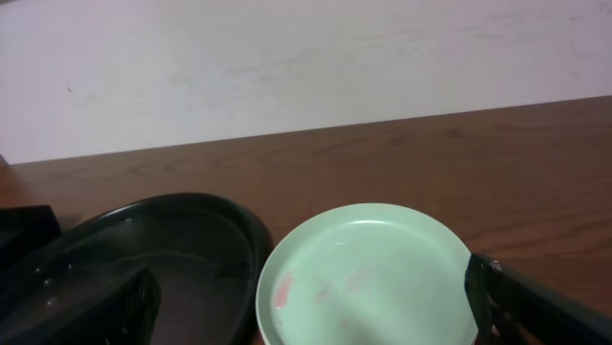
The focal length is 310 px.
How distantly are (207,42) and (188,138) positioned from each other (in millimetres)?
217

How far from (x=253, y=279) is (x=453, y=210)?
23.3 cm

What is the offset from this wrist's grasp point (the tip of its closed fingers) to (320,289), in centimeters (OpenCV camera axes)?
(1.7, 7.5, 19.2)

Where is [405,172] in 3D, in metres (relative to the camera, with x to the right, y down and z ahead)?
(0.144, 0.002, 0.433)

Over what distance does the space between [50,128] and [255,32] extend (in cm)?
59.4

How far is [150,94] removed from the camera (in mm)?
651

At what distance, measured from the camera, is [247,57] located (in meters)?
0.572

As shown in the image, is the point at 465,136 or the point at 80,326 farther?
the point at 465,136

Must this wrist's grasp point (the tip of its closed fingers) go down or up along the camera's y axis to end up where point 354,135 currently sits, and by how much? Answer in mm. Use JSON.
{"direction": "up", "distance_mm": 99}

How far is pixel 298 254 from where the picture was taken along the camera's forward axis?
0.323m

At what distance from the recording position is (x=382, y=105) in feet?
1.883

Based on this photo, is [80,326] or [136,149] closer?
[80,326]

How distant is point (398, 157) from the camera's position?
472 mm

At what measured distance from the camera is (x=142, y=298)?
86mm

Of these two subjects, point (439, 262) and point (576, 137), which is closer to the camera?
point (439, 262)

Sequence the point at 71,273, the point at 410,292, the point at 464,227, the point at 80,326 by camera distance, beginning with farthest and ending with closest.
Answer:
the point at 71,273
the point at 464,227
the point at 410,292
the point at 80,326

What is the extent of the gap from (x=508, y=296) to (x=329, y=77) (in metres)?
0.528

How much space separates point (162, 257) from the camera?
1.240ft

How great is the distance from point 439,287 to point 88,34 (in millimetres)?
741

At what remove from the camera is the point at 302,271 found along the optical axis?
0.308 metres

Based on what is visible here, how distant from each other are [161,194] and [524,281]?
540 millimetres

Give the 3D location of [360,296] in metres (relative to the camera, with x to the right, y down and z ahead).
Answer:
(0.050, 0.110, 0.271)

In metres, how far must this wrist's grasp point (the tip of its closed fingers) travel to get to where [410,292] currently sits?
0.203

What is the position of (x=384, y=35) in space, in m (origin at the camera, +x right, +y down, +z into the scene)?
(0.135, -0.224, 0.512)

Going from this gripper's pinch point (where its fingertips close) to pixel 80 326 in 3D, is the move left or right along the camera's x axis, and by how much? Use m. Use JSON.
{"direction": "left", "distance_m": 0.046}

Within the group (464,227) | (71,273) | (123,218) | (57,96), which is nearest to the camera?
(464,227)

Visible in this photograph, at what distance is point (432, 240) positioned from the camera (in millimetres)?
291
